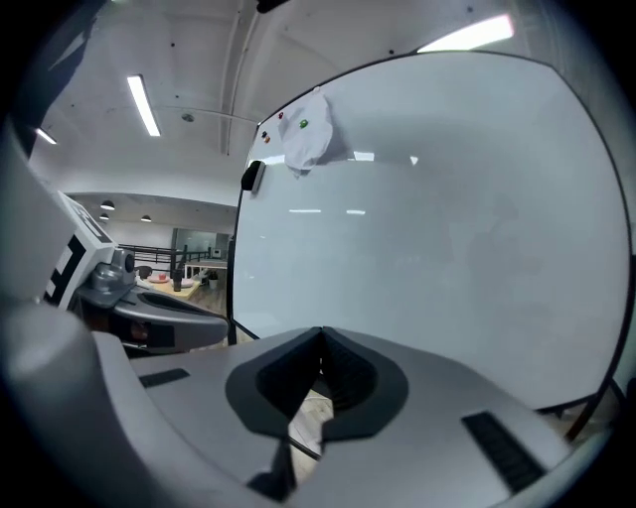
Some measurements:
Which one is less deep in the scene, the spot at (386,279) or the spot at (436,248)? Use a full sentence. Checking the spot at (386,279) against the spot at (436,248), the one with less depth is the spot at (436,248).
Straight-line distance, the spot at (365,183) to the spot at (200,166) in cm? Use a full sentence. A string stretched from the spot at (365,183) to the spot at (200,166) would measure 397 cm.
Checking: how far is the spot at (263,185) from my camera right now in cm? Use a full sentence. In camera coordinates, the spot at (263,185) has a depth of 46 cm.
How far is the spot at (365,183) from where the picture was taken in cm? Use a full sentence. The photo places the spot at (365,183) at a depth of 27 cm.
What's the z-distance of the spot at (200,166) from the camera in cm? Use a full sentence. In camera coordinates, the spot at (200,166) has a depth of 250 cm.
